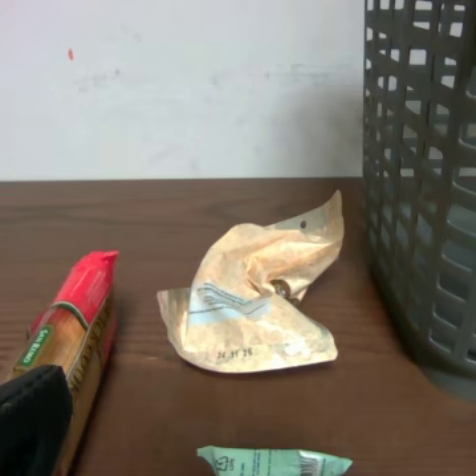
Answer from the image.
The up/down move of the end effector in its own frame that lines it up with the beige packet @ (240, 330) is 11.7 cm down.
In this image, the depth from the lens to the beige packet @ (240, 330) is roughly 30.1 cm.
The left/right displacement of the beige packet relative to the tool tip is 2.1 cm to the left.
